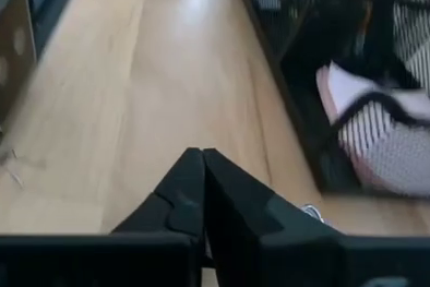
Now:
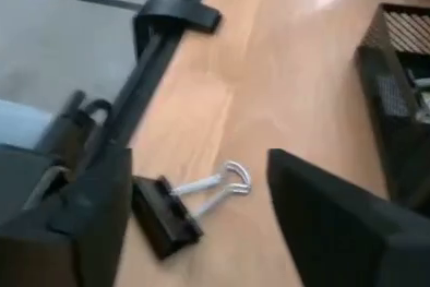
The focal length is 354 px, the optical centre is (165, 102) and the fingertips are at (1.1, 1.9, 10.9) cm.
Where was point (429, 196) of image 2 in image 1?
[293, 44]
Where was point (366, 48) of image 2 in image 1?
out of view
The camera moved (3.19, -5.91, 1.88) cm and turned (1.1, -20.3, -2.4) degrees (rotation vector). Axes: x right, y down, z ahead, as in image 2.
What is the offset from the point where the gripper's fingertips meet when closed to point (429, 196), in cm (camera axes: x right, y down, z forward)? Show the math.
Match in image 1: (293, 44)
Lens distortion: small
With the camera's turn undone = (293, 44) rotated by (-1.1, 20.3, 2.4) degrees = (466, 48)
Parallax in y = 48 − 196 = -148 px
Pixels from centre = 48 − 102 = -54 px
Depth = (focal length × move down − pixels from centre × move ahead) ÷ parallax = (354 × (-5.91) − (-54) × 1.88) ÷ (-148) = (-2092.14 − (-101.52)) ÷ (-148) = -1990.62 ÷ (-148) = 13.5 cm
Right of the camera = (x − centre x) × depth ÷ focal length = (429 − 165) × 13.5 ÷ 354 = 10.1 cm
Down from the camera = (y − centre y) × depth ÷ focal length = (196 − 102) × 13.5 ÷ 354 = 3.6 cm
From the fingertips = (right, down, depth) − fingertips = (10.1, 3.6, 13.5) − (1.1, 1.9, 10.9) = (9.0, 1.7, 2.6) cm
Between the fingers? no
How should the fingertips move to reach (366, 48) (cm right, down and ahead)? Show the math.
Match in image 1: out of view, so can't triangulate
Estimated depth ≈ 21.6 cm
Right of the camera = (x − centre x) × depth ÷ focal length = (366 − 165) × 21.6 ÷ 354 = 12.3 cm
Down from the camera = (y − centre y) × depth ÷ focal length = (48 − 102) × 21.6 ÷ 354 = -3.3 cm
From the fingertips = (right, down, depth) − fingertips = (12.3, -3.3, 21.6) − (1.1, 1.9, 10.9) = (11.2, -5.2, 10.7) cm
Between the fingers? no
